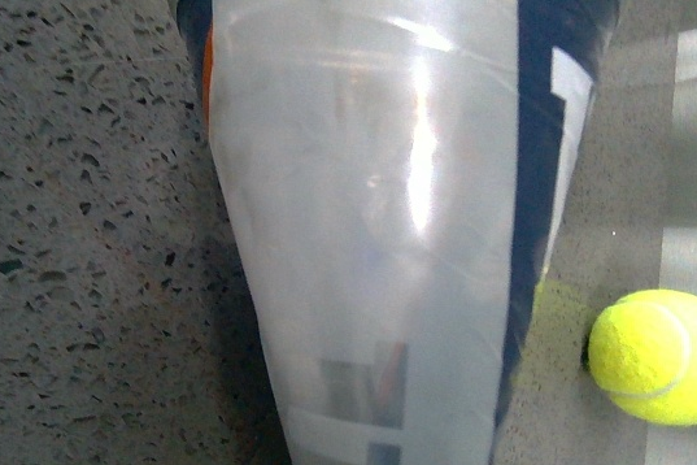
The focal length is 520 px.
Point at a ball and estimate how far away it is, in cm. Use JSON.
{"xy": [643, 361], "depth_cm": 23.8}
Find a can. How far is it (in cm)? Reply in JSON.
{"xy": [456, 124], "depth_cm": 5.9}
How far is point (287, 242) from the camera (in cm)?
6.3
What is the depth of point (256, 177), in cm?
6.6
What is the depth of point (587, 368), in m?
0.276
